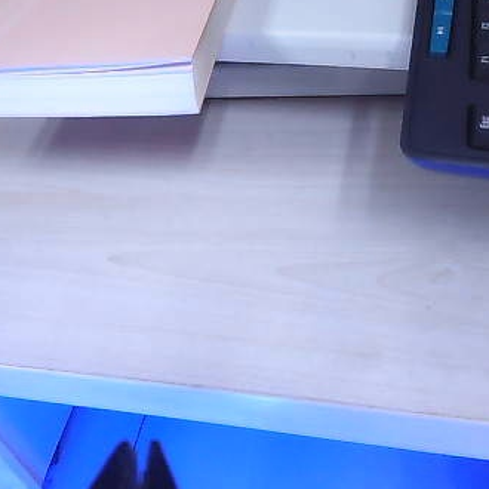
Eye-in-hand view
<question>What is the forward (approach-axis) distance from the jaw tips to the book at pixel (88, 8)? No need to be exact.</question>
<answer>approximately 24 cm</answer>
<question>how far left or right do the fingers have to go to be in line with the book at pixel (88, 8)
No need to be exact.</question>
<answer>5 cm left</answer>
